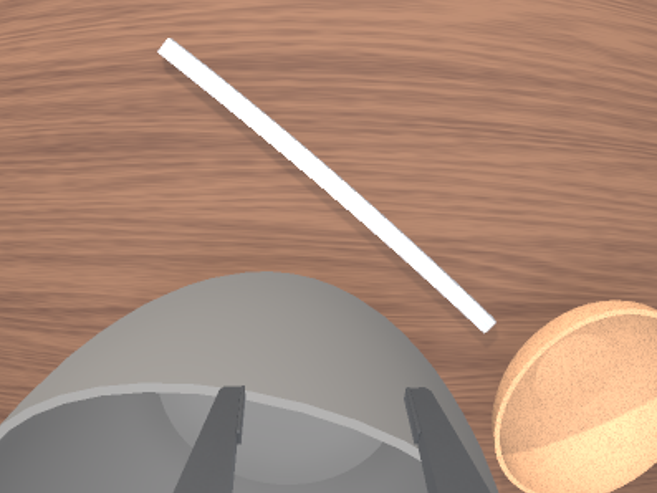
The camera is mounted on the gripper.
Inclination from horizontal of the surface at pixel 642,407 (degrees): 48 deg
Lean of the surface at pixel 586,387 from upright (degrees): 90 deg
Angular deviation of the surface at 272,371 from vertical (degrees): 1 deg
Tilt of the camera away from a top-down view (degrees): 18 deg
